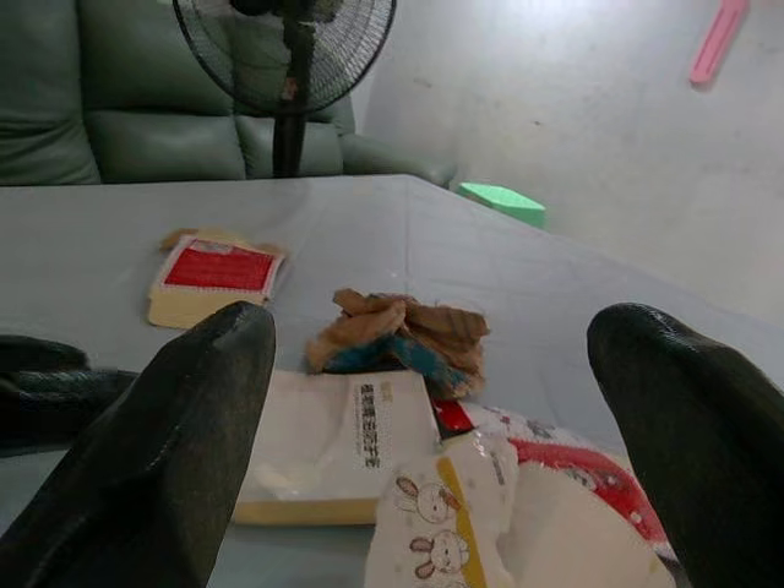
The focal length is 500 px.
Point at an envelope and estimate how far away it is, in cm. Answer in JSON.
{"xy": [332, 442], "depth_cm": 24.9}
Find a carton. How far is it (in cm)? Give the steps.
Pixel: (214, 271)
Opposite edges: (159, 271), (268, 299)
Size in the image = √((268 − 159)² + (299 − 271)²) = 113 px
Physical size ≈ 8.6 cm
Depth = focal length × physical size / size in the image = 500 × 8.6 / 113 = 38.1 cm
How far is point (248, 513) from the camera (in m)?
0.208
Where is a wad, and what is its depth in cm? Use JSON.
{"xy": [398, 335], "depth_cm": 32.7}
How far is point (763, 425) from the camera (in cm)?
6.3
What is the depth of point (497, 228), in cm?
74.1
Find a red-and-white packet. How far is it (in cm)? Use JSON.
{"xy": [576, 491], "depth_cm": 21.1}
